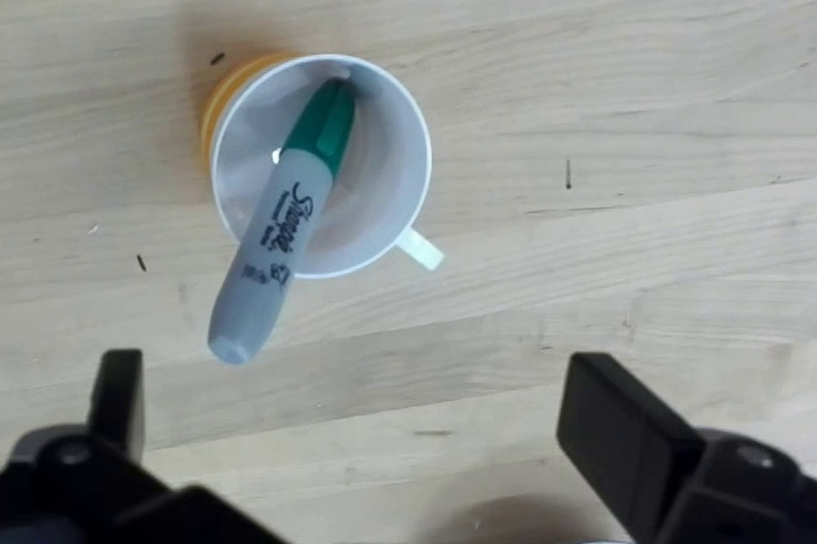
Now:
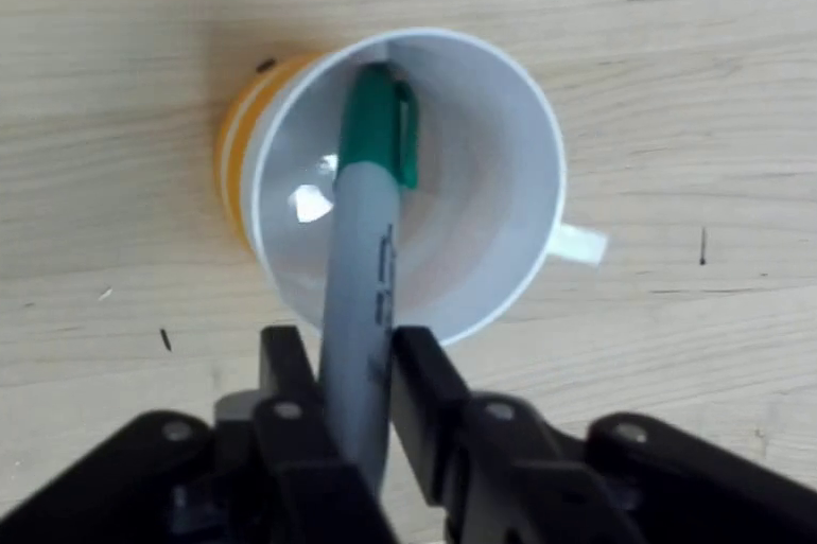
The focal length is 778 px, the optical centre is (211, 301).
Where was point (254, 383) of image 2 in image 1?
[212, 294]
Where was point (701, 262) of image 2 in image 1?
[568, 186]
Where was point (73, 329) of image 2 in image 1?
[71, 257]
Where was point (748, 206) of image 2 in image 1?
[604, 139]
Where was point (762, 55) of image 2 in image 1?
[607, 17]
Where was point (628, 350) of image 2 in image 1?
[512, 259]
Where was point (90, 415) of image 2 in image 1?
[88, 322]
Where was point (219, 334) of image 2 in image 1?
[182, 257]
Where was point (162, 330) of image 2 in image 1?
[138, 256]
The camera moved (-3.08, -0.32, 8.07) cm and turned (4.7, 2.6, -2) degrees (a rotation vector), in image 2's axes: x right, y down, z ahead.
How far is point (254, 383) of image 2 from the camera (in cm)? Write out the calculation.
Match in image 1: (212, 294)
Lens distortion: small
Corrected for the turn = (212, 294) rotated by (-4.7, -2.6, 2) degrees = (176, 357)
Disparity in x = 176 - 254 = -78 px
Pixels from centre = 176 - 211 = -35 px
Depth = (focal length * move right - pixels from centre * move ahead) / disparity = (778 * (-3.08) - (-35) * 8.07) / (-78) = (-2396.24 - (-282.45)) / (-78) = -2113.79 / (-78) = 27.1 cm
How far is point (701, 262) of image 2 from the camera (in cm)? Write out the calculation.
Match in image 1: (568, 186)
Lens distortion: small
Corrected for the turn = (568, 186) rotated by (-4.7, -2.6, 2) degrees = (526, 264)
Disparity in x = 526 - 701 = -175 px
Pixels from centre = 526 - 211 = 315 px
Depth = (focal length * move right - pixels from centre * move ahead) / disparity = (778 * (-3.08) - 315 * 8.07) / (-175) = (-2396.24 - 2542.05) / (-175) = -4938.29 / (-175) = 28.2 cm
